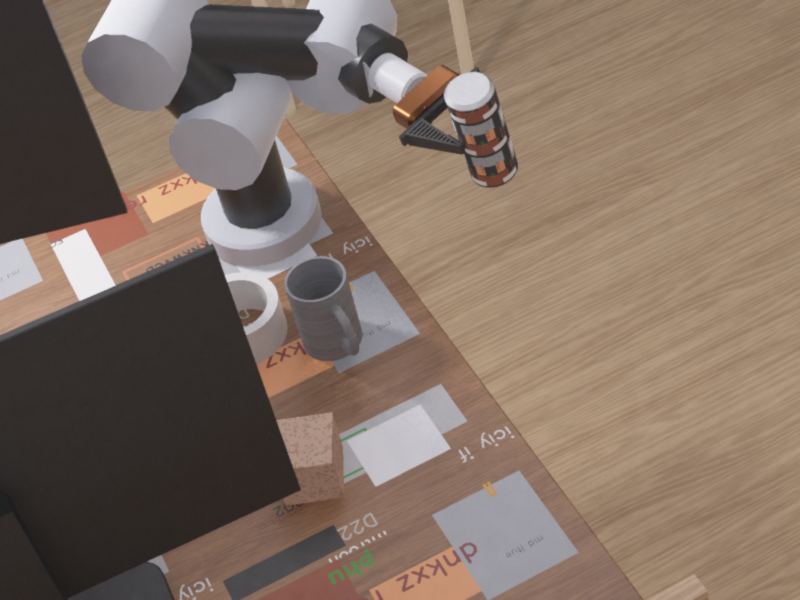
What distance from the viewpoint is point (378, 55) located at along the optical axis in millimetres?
1787

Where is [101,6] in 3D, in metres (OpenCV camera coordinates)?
(-0.694, -0.682, 3.746)

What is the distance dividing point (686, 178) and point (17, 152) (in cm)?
165.0

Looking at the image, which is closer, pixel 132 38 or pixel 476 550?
pixel 476 550

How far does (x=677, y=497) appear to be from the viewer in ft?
8.362

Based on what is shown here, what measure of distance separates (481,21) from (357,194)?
56.3 centimetres

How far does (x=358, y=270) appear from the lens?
1.831 meters

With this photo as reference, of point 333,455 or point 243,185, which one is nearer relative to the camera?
point 333,455

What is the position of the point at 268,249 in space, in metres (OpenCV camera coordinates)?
(-0.150, -0.058, 1.842)

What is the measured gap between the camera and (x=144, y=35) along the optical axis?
1658 mm

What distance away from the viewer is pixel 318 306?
168.1 cm

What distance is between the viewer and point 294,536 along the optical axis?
5.227ft

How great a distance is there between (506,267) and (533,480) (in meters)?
1.386

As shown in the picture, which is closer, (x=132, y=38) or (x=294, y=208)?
(x=132, y=38)

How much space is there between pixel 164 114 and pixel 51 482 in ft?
7.107

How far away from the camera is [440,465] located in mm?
1623

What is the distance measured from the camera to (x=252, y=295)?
70.82 inches
